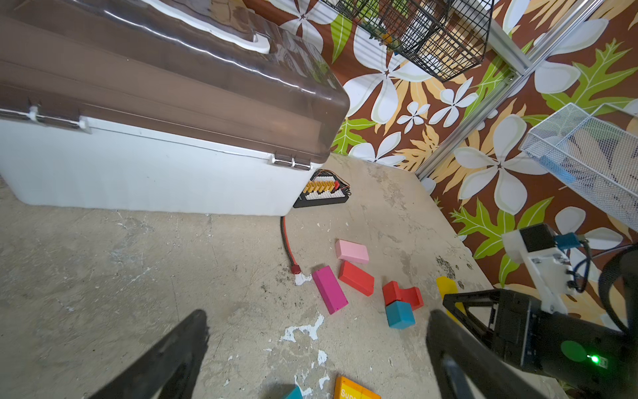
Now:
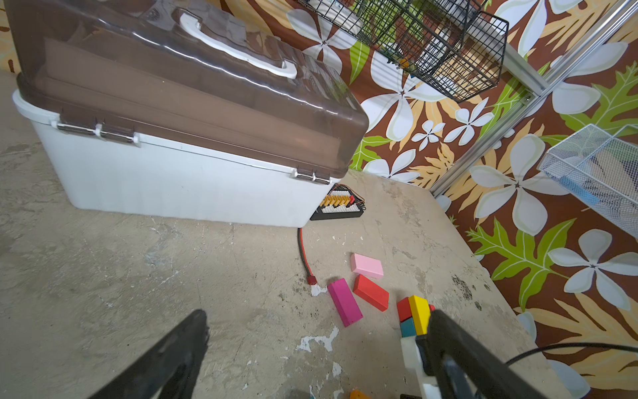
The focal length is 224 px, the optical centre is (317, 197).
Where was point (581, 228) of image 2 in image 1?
[557, 206]
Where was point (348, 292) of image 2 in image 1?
[333, 279]
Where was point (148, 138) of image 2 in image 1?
[99, 122]
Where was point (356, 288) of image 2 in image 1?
[341, 275]
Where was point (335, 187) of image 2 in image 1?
[319, 173]
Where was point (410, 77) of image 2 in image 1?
[394, 55]
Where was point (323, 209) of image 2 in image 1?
[307, 196]
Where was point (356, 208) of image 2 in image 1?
[341, 194]
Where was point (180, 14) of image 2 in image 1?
out of view
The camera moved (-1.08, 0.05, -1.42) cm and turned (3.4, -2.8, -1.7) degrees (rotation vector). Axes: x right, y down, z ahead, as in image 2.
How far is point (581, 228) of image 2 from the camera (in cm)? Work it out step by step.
Match in image 1: (557, 206)
Lens distortion: small
Without the rotation = (557, 206) rotated by (-3.4, 2.8, 1.7) degrees = (583, 228)
Shift in x = 583 - 581 = 2 px, too small to triangulate
Depth: about 52.7 cm
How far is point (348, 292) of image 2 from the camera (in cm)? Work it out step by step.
Match in image 1: (333, 279)
Lens distortion: small
Without the rotation = (333, 279) rotated by (-3.4, 2.8, 1.7) degrees = (342, 295)
Shift in x = 342 - 348 = -6 px, too small to triangulate
Depth: about 35.2 cm
